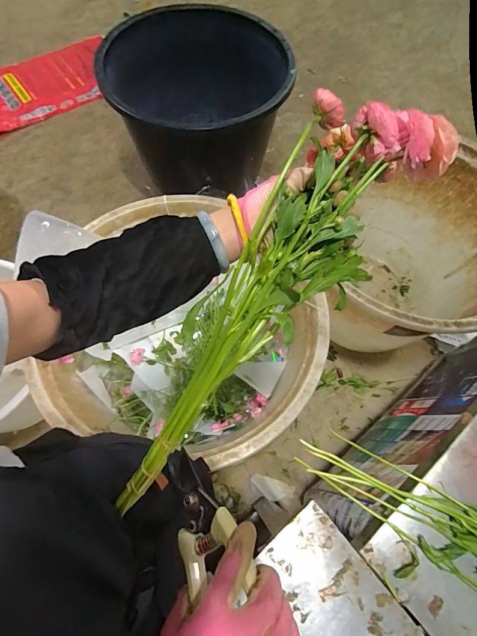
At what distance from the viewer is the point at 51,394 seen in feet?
2.69

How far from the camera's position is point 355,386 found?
1.37 m

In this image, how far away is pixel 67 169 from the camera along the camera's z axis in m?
1.77

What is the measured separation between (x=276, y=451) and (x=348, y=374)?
1.371 feet

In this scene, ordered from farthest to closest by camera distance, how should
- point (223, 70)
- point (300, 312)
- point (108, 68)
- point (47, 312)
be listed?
1. point (223, 70)
2. point (108, 68)
3. point (300, 312)
4. point (47, 312)

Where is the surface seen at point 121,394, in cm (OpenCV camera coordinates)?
(-36.2, 23.6, 106.8)

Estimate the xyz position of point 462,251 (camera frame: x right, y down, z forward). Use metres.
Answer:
(0.860, -0.255, 1.332)

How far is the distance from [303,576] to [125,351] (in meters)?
0.78

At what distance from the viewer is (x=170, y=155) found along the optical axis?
1.35m

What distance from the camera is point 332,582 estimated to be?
480mm

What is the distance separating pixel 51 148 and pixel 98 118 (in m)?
0.32

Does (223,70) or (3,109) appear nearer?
(223,70)

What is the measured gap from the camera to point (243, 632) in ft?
0.79

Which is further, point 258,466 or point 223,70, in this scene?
point 223,70

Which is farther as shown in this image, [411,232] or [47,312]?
[411,232]

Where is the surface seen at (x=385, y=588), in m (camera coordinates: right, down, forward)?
(0.205, 0.377, 0.483)

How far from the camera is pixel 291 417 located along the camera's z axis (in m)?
0.77

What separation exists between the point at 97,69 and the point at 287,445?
1527 millimetres

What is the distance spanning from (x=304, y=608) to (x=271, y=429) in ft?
1.06

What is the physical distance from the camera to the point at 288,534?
497mm

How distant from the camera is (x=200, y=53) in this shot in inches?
58.03

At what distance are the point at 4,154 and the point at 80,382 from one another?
1675 millimetres

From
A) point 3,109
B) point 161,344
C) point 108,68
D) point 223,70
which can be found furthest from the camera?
point 3,109
